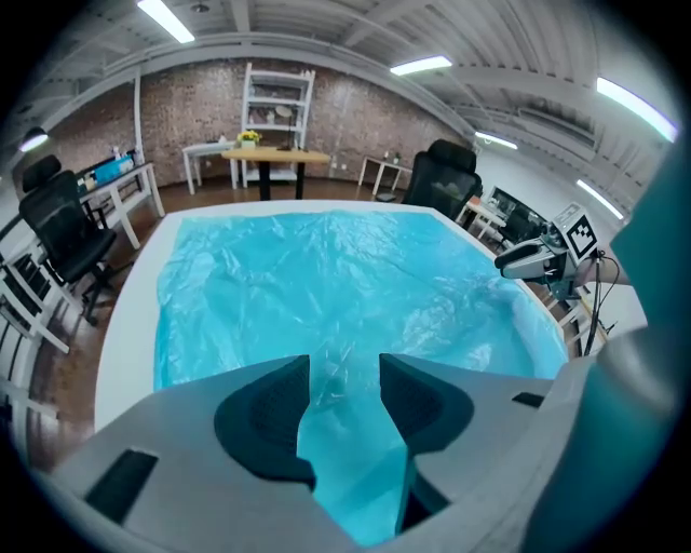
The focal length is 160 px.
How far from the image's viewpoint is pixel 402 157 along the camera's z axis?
12.229 ft

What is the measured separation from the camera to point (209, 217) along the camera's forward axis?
24.3cm

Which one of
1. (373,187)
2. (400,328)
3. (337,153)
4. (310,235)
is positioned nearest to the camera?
(400,328)

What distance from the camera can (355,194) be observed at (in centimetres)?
307.3

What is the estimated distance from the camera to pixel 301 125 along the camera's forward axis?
7.067ft

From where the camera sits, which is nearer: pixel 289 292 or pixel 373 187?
pixel 289 292

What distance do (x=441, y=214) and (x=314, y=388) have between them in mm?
650

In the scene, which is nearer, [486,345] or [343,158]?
[486,345]

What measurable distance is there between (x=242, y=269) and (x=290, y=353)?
0.390 feet

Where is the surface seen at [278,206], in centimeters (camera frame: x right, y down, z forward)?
(-13.4, -13.7, 31.5)

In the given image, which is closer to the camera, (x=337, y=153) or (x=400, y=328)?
(x=400, y=328)

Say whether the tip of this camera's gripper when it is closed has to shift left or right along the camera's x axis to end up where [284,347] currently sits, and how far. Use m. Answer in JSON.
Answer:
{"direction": "left", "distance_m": 0.058}

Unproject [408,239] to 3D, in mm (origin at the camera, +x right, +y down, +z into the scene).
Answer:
(141, -70, 327)

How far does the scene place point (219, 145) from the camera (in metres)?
1.723

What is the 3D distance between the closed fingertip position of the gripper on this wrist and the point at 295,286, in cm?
10.1

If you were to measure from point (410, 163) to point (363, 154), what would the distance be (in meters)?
1.606

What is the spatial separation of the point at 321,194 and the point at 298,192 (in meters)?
1.199

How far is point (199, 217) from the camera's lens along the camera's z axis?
237 millimetres

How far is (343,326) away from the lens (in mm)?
158

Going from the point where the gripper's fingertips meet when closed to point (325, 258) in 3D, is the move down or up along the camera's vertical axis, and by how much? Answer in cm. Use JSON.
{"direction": "up", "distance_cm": 7.2}

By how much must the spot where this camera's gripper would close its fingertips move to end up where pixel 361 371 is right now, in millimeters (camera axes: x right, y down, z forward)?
(9, 34, 20)

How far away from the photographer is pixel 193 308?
12.9 centimetres

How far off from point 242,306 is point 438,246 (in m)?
0.384

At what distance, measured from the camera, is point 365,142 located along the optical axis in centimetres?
315.5

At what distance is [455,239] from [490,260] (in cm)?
12.3

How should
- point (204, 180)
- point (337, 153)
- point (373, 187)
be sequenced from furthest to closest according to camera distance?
point (373, 187) → point (337, 153) → point (204, 180)

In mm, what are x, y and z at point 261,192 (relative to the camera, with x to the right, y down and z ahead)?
(-715, -706, 1280)
